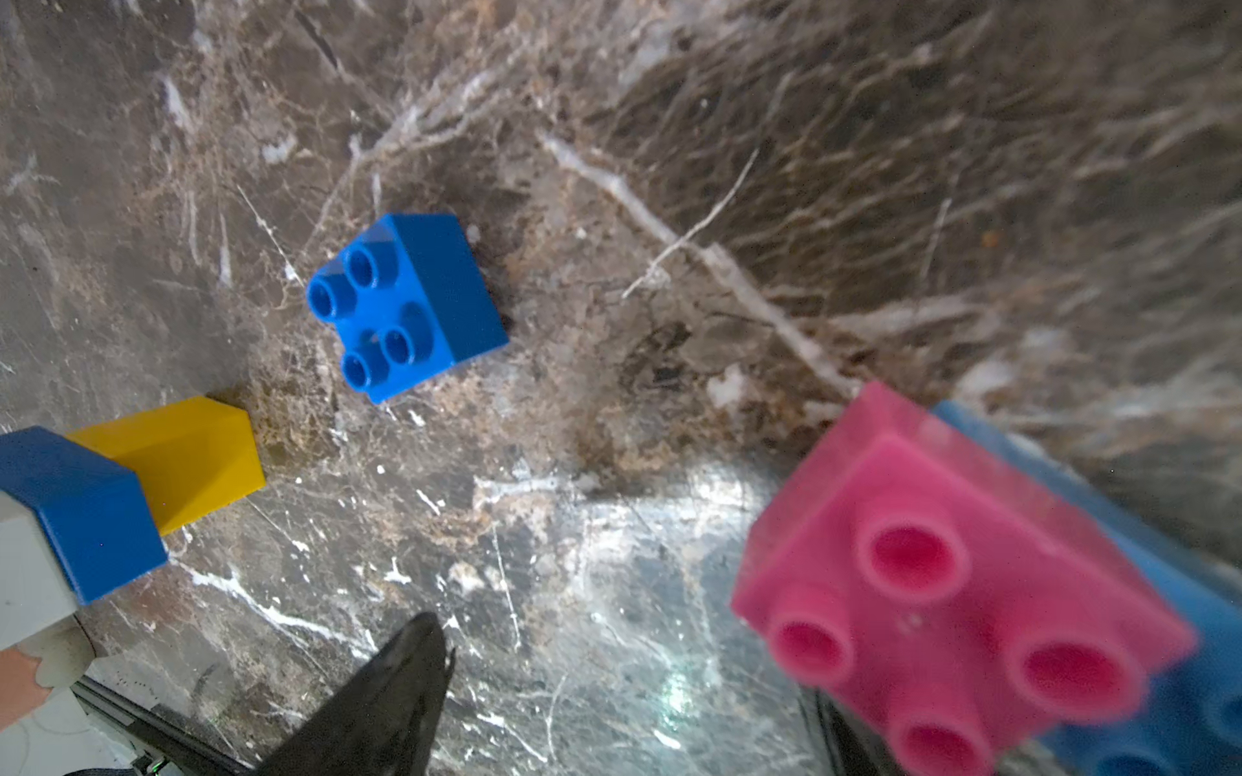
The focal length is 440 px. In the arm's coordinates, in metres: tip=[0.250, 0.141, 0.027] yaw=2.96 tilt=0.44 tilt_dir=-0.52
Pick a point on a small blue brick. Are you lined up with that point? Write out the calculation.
Small blue brick: pixel (398, 292)
Going straight down, the gripper lands at: (652, 572)
Error right in the picture ≈ -0.052 m
Error up in the picture ≈ 0.066 m
Picture right, in the arm's axes = (cos(yaw), sin(yaw)) = (cos(2.96), sin(2.96)) = (-0.984, 0.181)
Picture up, in the arm's axes = (-sin(yaw), cos(yaw)) = (-0.181, -0.984)
Move = error right × picture right + error up × picture up = -0.052 × (-0.984, 0.181) + 0.066 × (-0.181, -0.984) = (0.039, -0.074) m
Goal = tip + move = (0.250, 0.141) + (0.039, -0.074) = (0.289, 0.067) m
Distance to move = √(0.039² + (-0.074)²) = 0.084 m
Lined up (within 0.02 m)? 0.084 ≥ 0.02, so no
